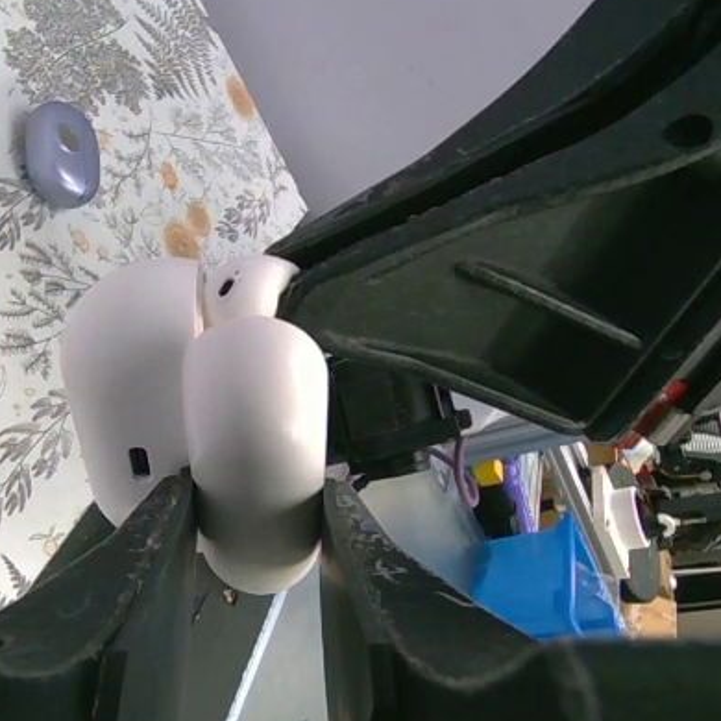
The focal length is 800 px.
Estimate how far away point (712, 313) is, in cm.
15.9
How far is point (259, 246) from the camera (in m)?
0.674
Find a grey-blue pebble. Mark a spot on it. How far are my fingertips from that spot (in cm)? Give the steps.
Where the fingertips would meet: at (254, 495), depth ≈ 14.9 cm
Grey-blue pebble: at (58, 128), depth ≈ 45.3 cm
Forward = object depth - fingertip depth = 45.3 - 14.9 = 30.4 cm
Right of the fingertips ≈ -11.7 cm
Down from the fingertips ≈ -17.1 cm
Distance = √(forward² + right² + down²) = √(30.4² + (-11.7)² + (-17.1)²) = 36.8 cm
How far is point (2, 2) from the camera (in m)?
0.478
